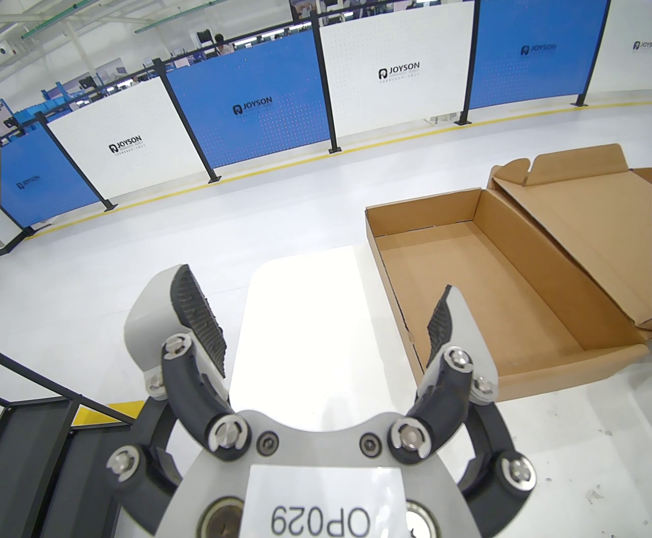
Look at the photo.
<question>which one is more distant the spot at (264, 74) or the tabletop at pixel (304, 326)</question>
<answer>spot at (264, 74)</answer>
